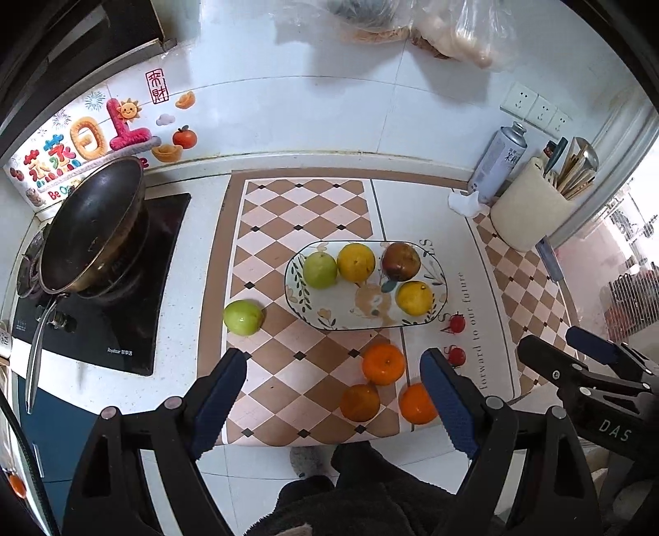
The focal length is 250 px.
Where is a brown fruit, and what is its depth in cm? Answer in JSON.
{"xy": [401, 263], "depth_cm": 39.0}
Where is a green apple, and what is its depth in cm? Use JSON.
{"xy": [319, 269], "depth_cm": 37.2}
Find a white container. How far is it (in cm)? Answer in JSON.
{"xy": [531, 209], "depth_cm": 41.4}
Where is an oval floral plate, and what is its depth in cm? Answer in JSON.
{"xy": [344, 306], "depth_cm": 40.7}
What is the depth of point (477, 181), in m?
0.543
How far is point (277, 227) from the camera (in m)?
0.475
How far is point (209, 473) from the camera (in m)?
0.817
